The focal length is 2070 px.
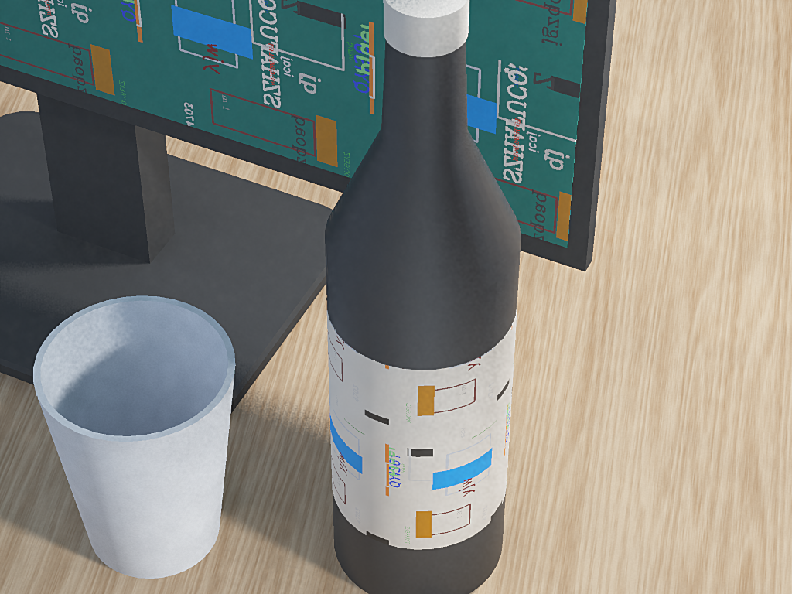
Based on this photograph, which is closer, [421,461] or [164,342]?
[421,461]

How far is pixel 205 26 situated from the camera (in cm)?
90.3

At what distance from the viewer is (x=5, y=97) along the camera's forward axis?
3.792 feet

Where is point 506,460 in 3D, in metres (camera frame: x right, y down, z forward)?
(0.047, 0.070, 0.881)

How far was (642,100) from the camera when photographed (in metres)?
1.16

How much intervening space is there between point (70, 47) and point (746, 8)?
446mm

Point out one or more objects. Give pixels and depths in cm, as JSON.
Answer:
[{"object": "cup", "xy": [141, 391], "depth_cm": 92.1}]

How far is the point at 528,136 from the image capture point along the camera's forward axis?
86.0 cm

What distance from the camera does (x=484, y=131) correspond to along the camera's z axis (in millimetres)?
869

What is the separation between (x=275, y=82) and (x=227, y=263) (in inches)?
6.40

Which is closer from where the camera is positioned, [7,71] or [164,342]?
[164,342]

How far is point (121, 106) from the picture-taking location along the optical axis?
963mm

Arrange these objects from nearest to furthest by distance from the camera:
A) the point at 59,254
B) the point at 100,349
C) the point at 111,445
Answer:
the point at 111,445
the point at 100,349
the point at 59,254

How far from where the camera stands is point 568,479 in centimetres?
95.7

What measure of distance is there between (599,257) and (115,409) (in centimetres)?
27.8

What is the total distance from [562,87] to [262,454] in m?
0.24

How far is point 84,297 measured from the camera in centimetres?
102.8

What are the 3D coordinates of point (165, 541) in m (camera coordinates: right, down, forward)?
(-0.099, 0.105, 0.894)
